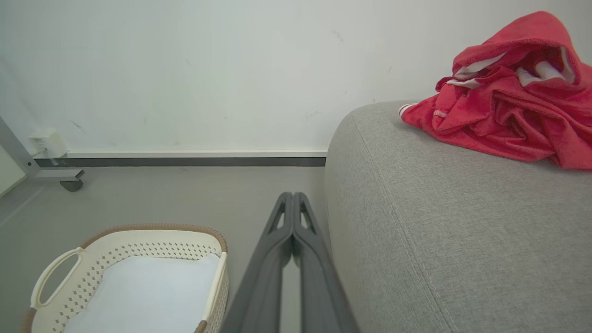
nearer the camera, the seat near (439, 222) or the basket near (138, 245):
the seat
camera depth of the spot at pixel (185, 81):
67.7 centimeters
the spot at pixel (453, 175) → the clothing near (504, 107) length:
9.9 centimeters
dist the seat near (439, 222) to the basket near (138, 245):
56.1 centimeters
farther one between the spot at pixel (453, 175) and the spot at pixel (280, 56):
the spot at pixel (280, 56)
